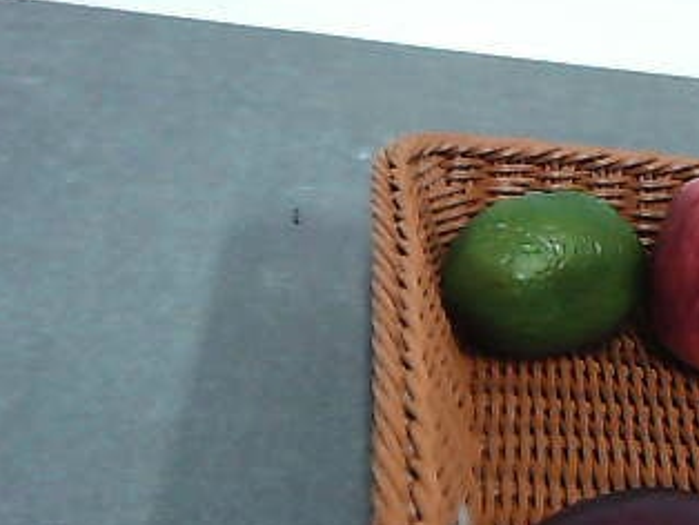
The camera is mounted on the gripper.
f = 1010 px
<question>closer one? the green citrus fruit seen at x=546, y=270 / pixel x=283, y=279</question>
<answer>the green citrus fruit seen at x=546, y=270</answer>
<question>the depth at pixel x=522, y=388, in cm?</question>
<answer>35 centimeters</answer>
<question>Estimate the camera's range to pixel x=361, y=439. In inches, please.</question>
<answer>13 inches</answer>
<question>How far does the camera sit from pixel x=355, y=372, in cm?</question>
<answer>37 centimeters</answer>
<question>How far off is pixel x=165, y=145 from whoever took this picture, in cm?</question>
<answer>53 centimeters</answer>
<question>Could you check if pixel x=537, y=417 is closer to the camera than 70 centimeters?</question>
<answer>yes</answer>
